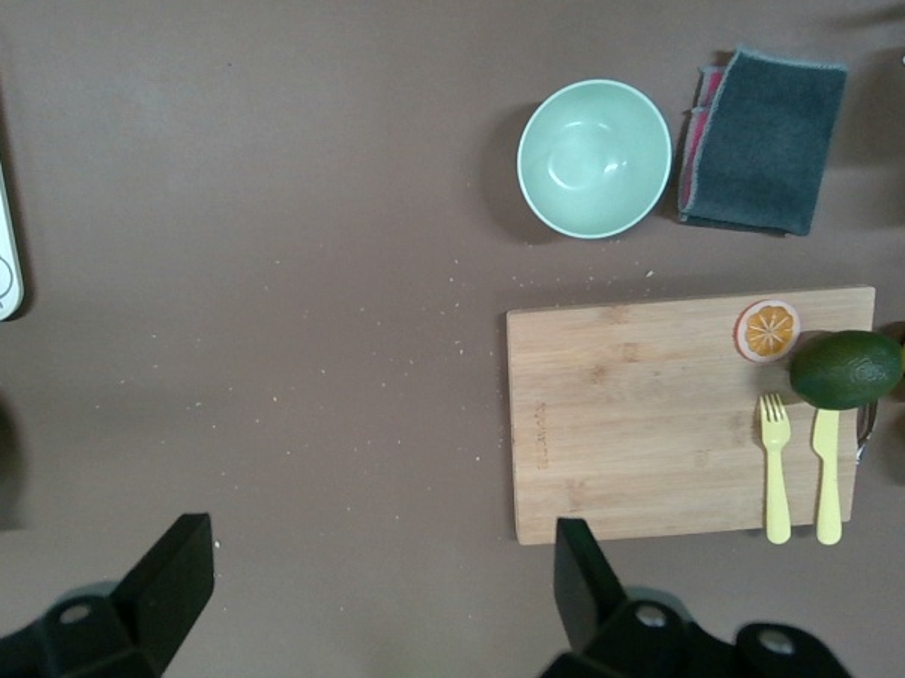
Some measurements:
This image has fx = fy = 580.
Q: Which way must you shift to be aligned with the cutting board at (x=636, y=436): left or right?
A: Right, as far as I can tell.
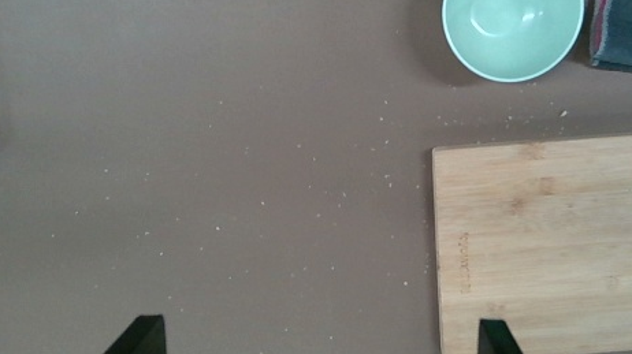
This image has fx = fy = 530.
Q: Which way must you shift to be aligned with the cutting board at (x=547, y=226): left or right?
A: Right, as far as I can tell.
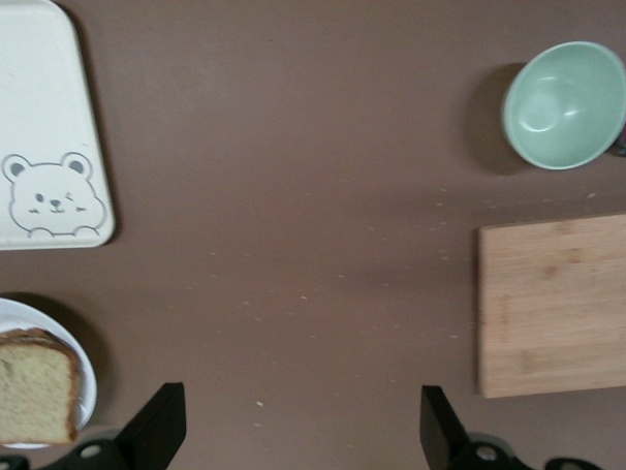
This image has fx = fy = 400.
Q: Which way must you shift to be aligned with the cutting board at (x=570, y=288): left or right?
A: Right, as far as I can tell.
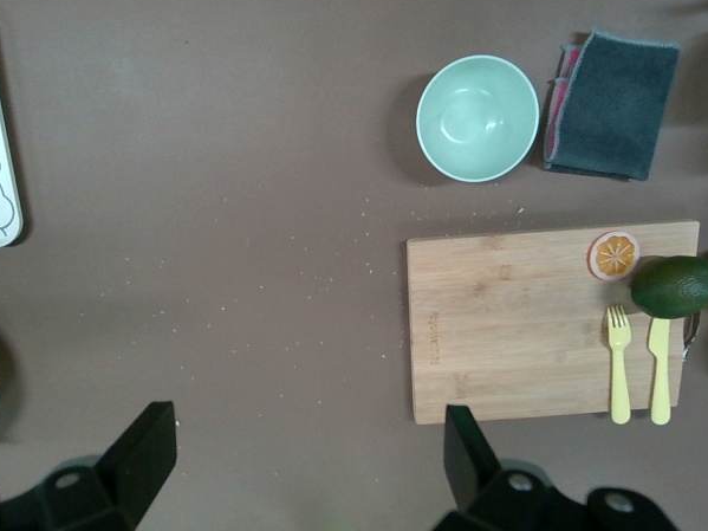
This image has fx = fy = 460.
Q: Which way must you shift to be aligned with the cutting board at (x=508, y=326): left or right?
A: Right, as far as I can tell.
